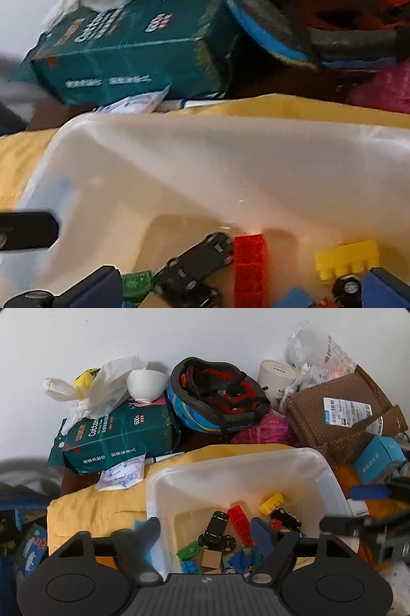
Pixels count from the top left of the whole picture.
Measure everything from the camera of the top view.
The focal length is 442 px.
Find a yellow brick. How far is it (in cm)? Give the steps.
Pixel: (346, 259)
Endpoints: (317, 270), (378, 251)
Size in pixels = √((378 - 317)² + (270 - 251)²) = 64 px
Actual size ≈ 4.9 cm
Distance from the camera = focal length × actual size / size in pixels = 442 × 4.9 / 64 = 33.8 cm
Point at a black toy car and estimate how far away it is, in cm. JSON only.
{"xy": [195, 276], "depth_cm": 35.4}
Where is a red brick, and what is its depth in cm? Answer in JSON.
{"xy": [248, 276], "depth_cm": 34.4}
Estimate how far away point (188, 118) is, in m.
0.282
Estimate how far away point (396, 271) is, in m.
0.315
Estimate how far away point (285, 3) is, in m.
0.388
